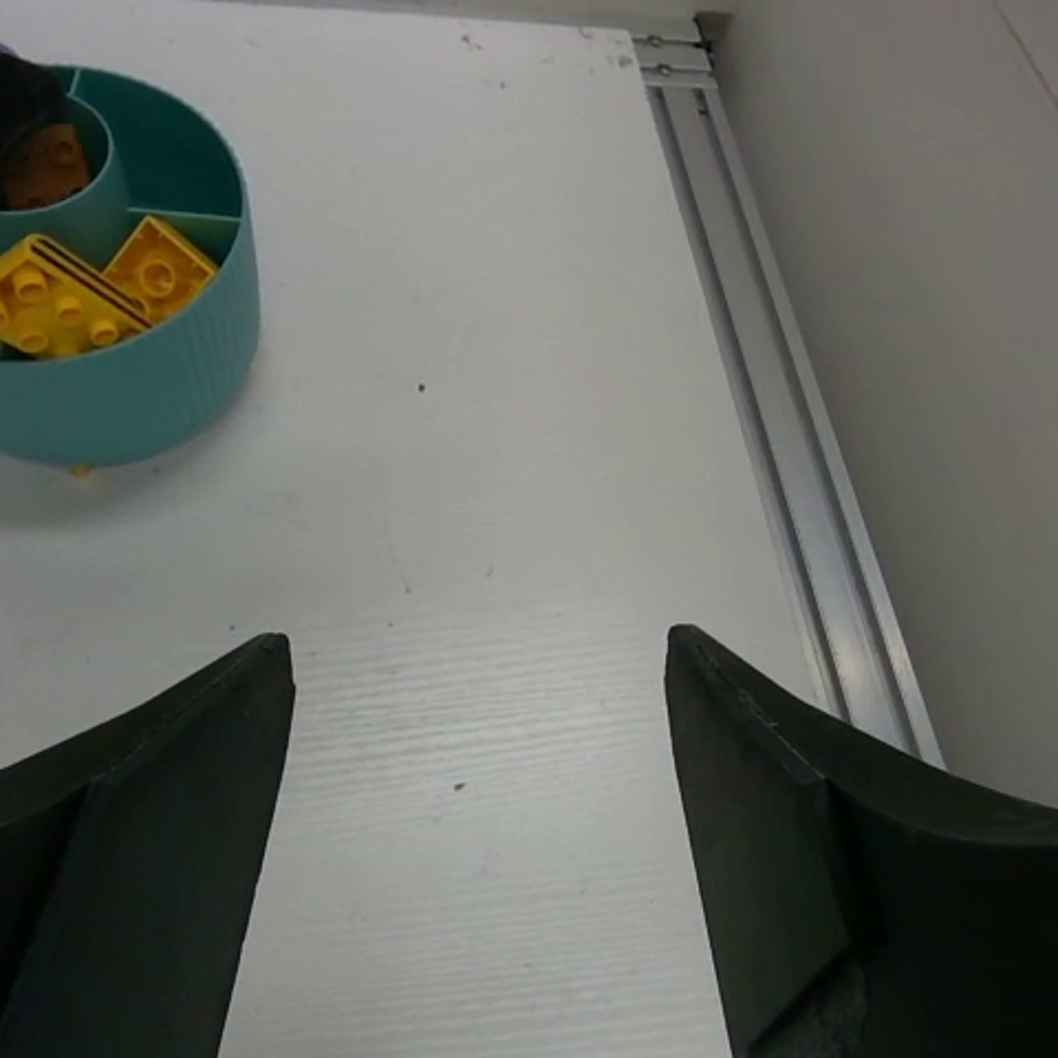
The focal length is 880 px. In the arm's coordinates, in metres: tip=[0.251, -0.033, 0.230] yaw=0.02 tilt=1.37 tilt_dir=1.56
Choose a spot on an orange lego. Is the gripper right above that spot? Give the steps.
Orange lego: at (159, 265)
Where the gripper would land: (416, 844)
Error right in the picture ≈ -0.109 m
Error up in the picture ≈ 0.188 m
Picture right, in the arm's axes = (cos(yaw), sin(yaw)) = (cos(0.02), sin(0.02)) = (1.000, 0.020)
Picture up, in the arm's axes = (-sin(yaw), cos(yaw)) = (-0.020, 1.000)
Move = error right × picture right + error up × picture up = -0.109 × (1.000, 0.020) + 0.188 × (-0.020, 1.000) = (-0.113, 0.186) m
New position = tip + move = (0.251, -0.033) + (-0.113, 0.186) = (0.138, 0.153) m
Distance to move = √((-0.113)² + 0.186²) = 0.218 m
Lined up (within 0.02 m)? 0.218 ≥ 0.02, so no
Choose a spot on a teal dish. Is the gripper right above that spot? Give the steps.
Teal dish: at (124, 402)
Where the gripper would land: (416, 844)
Error right in the picture ≈ -0.120 m
Error up in the picture ≈ 0.146 m
Picture right, in the arm's axes = (cos(yaw), sin(yaw)) = (cos(0.02), sin(0.02)) = (1.000, 0.020)
Picture up, in the arm's axes = (-sin(yaw), cos(yaw)) = (-0.020, 1.000)
Move = error right × picture right + error up × picture up = -0.120 × (1.000, 0.020) + 0.146 × (-0.020, 1.000) = (-0.123, 0.144) m
New position = tip + move = (0.251, -0.033) + (-0.123, 0.144) = (0.128, 0.111) m
Distance to move = √((-0.123)² + 0.144²) = 0.189 m
Lined up (within 0.02 m)? 0.189 ≥ 0.02, so no
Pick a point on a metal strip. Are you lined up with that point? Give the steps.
Metal strip: at (865, 677)
Where the gripper would land: (416, 844)
Error right in the picture ≈ 0.208 m
Error up in the picture ≈ 0.080 m
Picture right, in the arm's axes = (cos(yaw), sin(yaw)) = (cos(0.02), sin(0.02)) = (1.000, 0.020)
Picture up, in the arm's axes = (-sin(yaw), cos(yaw)) = (-0.020, 1.000)
Move = error right × picture right + error up × picture up = 0.208 × (1.000, 0.020) + 0.080 × (-0.020, 1.000) = (0.206, 0.084) m
New position = tip + move = (0.251, -0.033) + (0.206, 0.084) = (0.457, 0.051) m
Distance to move = √(0.206² + 0.084²) = 0.222 m
Lined up (within 0.02 m)? 0.222 ≥ 0.02, so no
